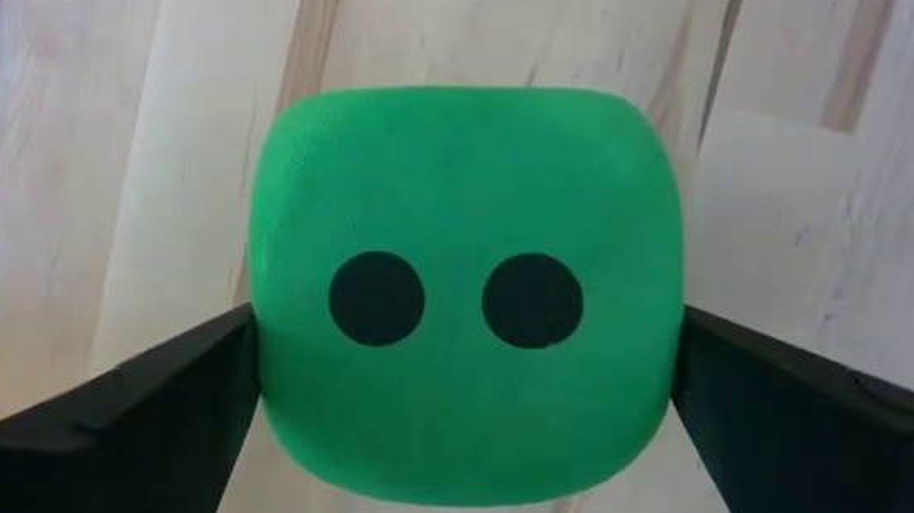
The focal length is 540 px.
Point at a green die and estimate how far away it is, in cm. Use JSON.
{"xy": [465, 241], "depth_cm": 9.0}
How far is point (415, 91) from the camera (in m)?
0.092
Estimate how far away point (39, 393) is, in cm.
18.2
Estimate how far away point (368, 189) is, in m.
0.090
